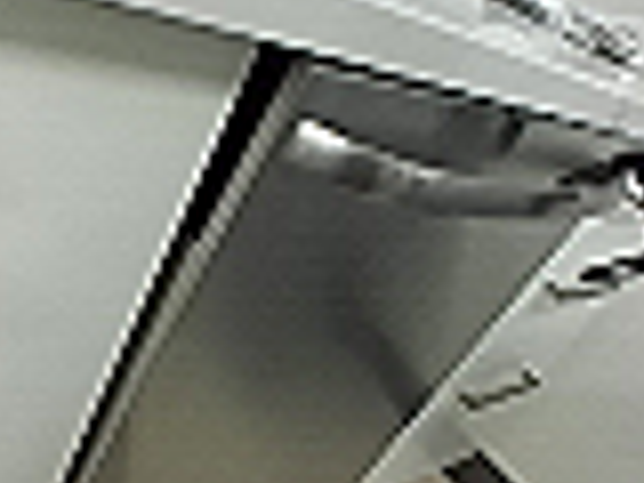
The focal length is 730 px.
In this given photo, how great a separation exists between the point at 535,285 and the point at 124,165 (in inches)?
27.88

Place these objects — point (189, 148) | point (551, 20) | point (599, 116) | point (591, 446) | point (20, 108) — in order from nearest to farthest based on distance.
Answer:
point (20, 108)
point (189, 148)
point (599, 116)
point (551, 20)
point (591, 446)

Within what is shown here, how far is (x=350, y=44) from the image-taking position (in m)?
0.40

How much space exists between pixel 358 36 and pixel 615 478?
126.0 centimetres

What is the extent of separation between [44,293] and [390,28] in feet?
0.80

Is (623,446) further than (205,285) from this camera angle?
Yes

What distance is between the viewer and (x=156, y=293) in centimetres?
47.7

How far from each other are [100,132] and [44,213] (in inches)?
2.09

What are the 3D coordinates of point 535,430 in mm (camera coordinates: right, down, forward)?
(421, 379, 1484)

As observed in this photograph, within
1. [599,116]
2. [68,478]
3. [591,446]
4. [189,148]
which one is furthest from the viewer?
[591,446]

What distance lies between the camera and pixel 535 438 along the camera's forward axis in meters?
1.48

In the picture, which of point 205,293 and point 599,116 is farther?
point 599,116

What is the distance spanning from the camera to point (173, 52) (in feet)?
1.18

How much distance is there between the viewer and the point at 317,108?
434 mm

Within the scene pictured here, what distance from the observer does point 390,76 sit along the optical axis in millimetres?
454

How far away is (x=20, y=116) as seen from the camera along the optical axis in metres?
0.33

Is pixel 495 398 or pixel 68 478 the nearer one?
pixel 68 478

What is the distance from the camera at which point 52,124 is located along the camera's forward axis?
343 millimetres

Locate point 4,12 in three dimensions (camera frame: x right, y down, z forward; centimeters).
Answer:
(-12.8, -9.2, 28.9)

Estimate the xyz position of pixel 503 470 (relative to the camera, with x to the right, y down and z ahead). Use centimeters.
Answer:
(37.0, 47.5, 152.4)

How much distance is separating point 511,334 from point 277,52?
0.73 m

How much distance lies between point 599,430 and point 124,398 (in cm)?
114.1

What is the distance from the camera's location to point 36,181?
14.09 inches
